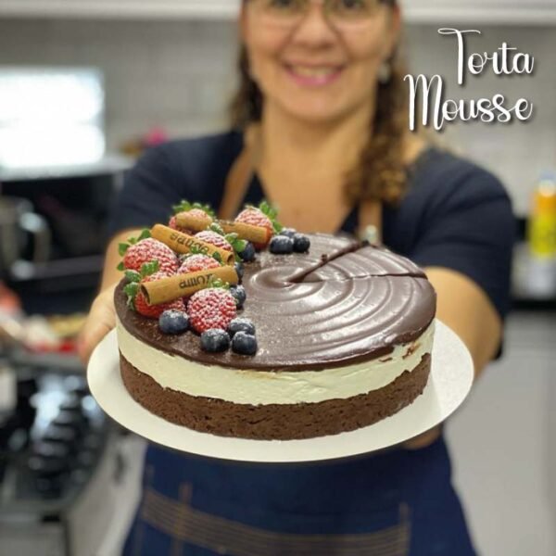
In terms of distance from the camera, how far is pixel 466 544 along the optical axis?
48.1 inches

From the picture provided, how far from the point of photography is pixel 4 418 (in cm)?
164

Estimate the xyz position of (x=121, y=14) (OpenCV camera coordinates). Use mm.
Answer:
(-409, -691, 2252)

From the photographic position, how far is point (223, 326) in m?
0.79

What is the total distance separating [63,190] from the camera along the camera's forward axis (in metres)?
2.27

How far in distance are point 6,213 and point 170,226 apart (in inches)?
55.3

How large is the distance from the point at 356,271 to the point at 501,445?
1.28 metres

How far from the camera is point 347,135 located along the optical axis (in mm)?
977

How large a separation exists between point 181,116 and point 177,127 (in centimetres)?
4

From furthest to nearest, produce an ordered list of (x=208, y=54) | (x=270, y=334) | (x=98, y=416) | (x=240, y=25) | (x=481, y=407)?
(x=208, y=54), (x=481, y=407), (x=98, y=416), (x=240, y=25), (x=270, y=334)

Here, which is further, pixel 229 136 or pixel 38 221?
pixel 38 221

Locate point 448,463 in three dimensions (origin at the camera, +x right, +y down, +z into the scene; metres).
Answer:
(0.24, 0.26, 1.20)

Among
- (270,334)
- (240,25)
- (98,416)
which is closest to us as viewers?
(270,334)

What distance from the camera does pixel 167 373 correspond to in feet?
2.69

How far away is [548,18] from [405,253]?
1.91 feet

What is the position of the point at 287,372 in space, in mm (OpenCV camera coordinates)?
(9, 87, 784)

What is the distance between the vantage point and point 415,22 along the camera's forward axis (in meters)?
1.39

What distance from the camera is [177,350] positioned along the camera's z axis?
0.80m

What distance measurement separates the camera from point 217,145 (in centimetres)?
110

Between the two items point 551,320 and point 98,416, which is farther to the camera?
point 551,320

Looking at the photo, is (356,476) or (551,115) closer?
(356,476)

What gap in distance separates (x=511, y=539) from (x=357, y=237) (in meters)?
1.09

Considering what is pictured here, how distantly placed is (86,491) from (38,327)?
1.95 feet
